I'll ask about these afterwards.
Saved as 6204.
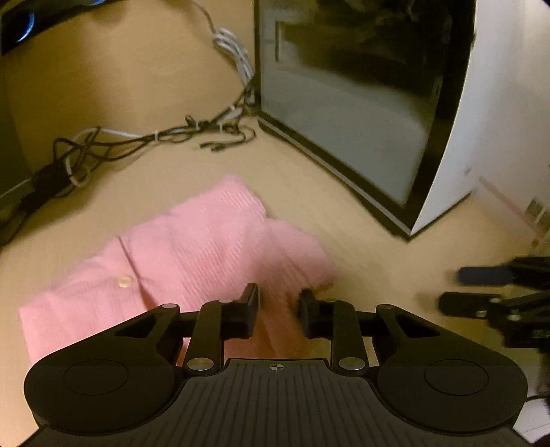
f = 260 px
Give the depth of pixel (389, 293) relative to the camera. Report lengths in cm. 22.4 cm
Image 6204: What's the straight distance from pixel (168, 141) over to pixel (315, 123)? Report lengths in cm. 27.3 cm
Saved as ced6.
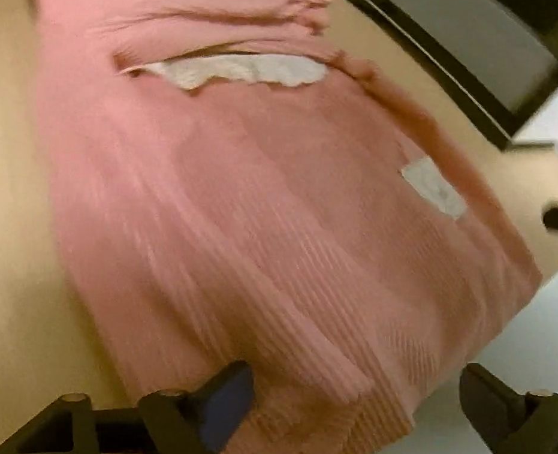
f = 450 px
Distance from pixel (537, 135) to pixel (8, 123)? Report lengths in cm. 50.6 cm
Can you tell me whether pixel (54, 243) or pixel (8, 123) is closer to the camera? Pixel (54, 243)
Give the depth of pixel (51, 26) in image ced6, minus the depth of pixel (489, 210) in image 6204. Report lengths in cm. -7.4 cm
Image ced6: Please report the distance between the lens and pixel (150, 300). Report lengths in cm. 16.0 cm
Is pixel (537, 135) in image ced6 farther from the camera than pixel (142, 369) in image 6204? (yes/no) Yes
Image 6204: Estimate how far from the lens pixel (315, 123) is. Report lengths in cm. 31.5 cm
